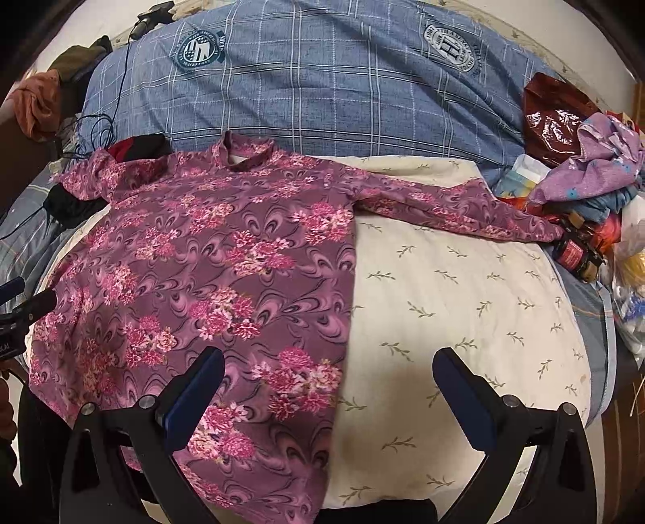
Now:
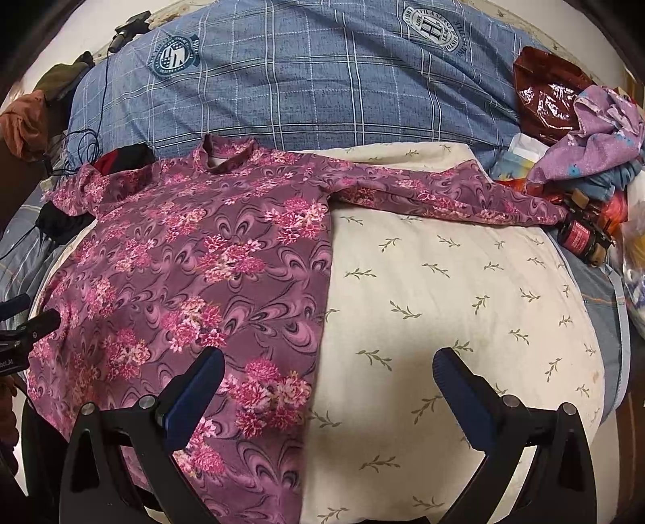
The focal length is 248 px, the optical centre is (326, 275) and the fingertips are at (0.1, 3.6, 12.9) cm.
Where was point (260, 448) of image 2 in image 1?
[291, 431]
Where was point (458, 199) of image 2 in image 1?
[466, 214]
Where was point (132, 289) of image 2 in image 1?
[155, 277]
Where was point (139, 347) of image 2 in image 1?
[164, 334]
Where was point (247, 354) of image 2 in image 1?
[280, 343]
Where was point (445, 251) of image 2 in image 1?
[454, 260]
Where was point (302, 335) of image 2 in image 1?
[333, 328]
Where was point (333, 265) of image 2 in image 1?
[357, 267]
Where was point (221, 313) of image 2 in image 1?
[253, 305]
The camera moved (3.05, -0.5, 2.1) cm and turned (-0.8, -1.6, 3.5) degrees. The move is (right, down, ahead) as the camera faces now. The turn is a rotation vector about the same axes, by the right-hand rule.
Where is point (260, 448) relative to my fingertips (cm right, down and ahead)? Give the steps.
Match in image 1: (291, 431)
Lens distortion: too large to triangulate
Estimated depth ≈ 12.9 cm
Right of the camera ≈ -4.3 cm
Down from the camera ≈ 11.3 cm
Offset = (right, down, depth) - fingertips = (-4.3, 11.3, 12.9) - (0.1, 3.6, 12.9) = (-4.4, 7.7, 0.0) cm
Between the fingers? no
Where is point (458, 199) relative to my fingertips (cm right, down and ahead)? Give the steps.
Match in image 1: (466, 214)
Lens distortion: too large to triangulate
Estimated depth ≈ 26.5 cm
Right of the camera ≈ 16.3 cm
Down from the camera ≈ -9.4 cm
Offset = (right, down, depth) - fingertips = (16.3, -9.4, 26.5) - (0.1, 3.6, 12.9) = (16.2, -13.0, 13.6) cm
Between the fingers? no
